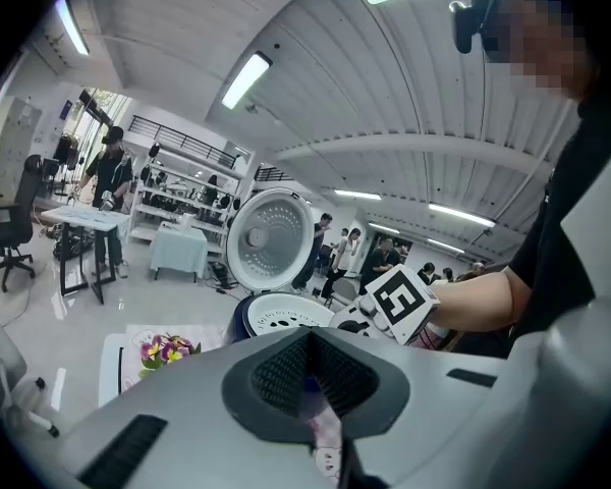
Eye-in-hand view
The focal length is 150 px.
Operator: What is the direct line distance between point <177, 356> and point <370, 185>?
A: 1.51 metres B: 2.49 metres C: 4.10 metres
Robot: C
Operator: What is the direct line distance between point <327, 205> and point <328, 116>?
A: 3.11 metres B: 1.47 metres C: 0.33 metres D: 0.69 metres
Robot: A
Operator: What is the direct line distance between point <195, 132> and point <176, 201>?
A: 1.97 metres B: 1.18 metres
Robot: A
